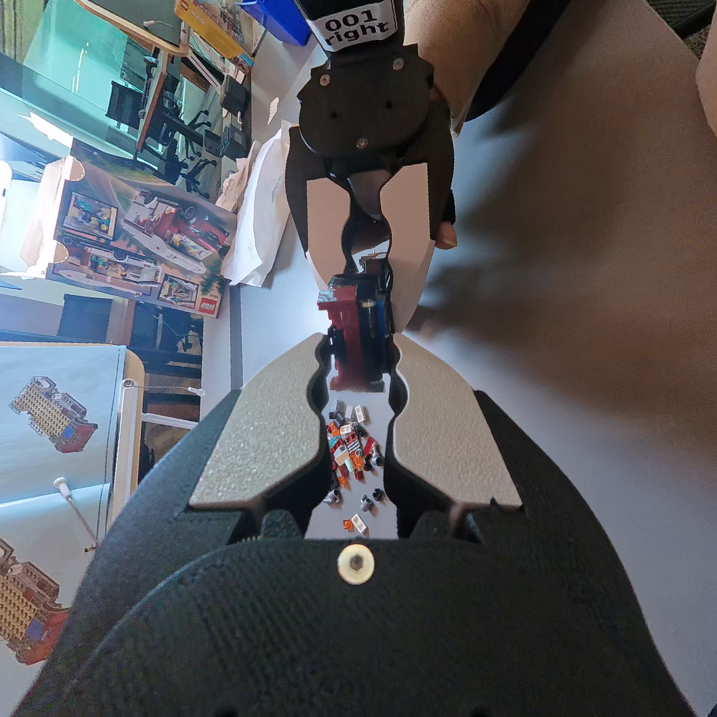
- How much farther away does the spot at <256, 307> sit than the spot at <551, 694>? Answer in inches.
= 18.9
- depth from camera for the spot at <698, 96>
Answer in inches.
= 6.6
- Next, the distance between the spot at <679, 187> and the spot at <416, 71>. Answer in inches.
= 6.2
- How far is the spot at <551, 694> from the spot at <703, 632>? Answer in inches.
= 7.3
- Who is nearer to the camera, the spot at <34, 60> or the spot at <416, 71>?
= spot at <416, 71>
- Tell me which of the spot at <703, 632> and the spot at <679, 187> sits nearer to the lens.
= spot at <703, 632>
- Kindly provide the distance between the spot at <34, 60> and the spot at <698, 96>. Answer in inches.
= 254.1
